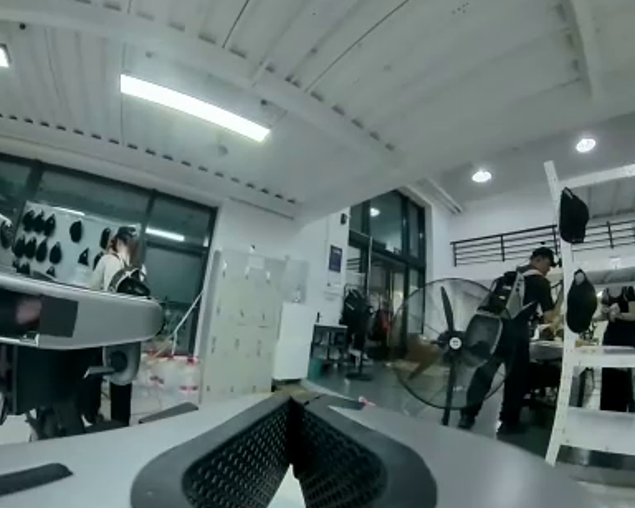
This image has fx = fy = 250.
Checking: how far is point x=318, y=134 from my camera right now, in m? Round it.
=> 2.42 metres
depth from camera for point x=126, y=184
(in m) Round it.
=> 2.82 metres
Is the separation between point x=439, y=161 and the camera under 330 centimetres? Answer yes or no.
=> yes
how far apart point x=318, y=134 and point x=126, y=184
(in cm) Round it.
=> 263 centimetres
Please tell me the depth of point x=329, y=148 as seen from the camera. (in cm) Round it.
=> 262 centimetres
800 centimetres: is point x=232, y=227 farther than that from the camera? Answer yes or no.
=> no
